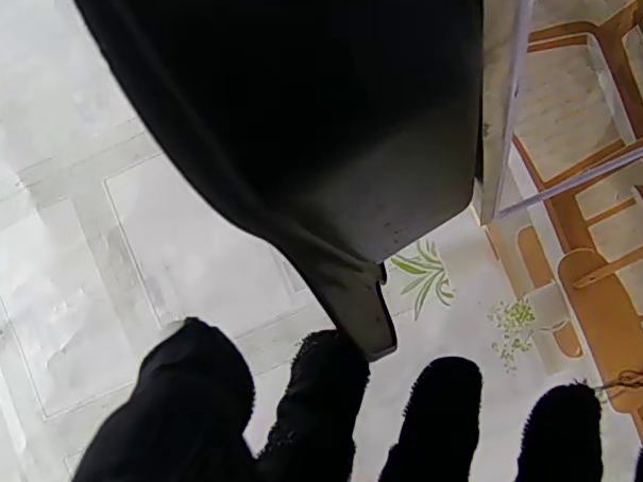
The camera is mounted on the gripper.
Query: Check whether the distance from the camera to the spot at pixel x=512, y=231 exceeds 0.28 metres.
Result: Yes.
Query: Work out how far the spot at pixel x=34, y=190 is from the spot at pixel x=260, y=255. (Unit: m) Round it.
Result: 0.27
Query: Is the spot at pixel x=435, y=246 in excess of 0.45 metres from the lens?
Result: Yes.
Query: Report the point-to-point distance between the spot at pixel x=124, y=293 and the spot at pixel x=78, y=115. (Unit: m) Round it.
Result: 0.21
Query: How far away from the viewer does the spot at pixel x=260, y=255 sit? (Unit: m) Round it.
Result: 0.63
